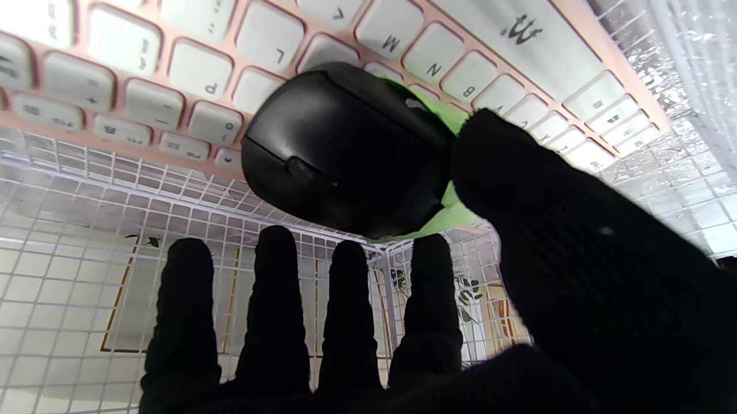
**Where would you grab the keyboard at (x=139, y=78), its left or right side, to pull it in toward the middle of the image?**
right

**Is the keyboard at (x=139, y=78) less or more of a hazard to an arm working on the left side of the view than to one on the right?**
more

